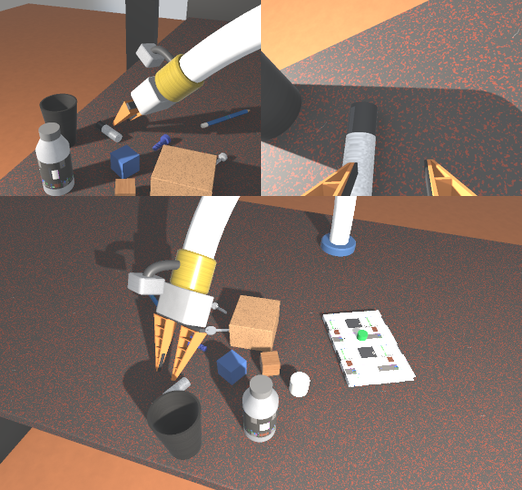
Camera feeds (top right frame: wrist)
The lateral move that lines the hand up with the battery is 1.8 cm left.
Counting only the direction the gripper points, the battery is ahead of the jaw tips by 1.5 cm.
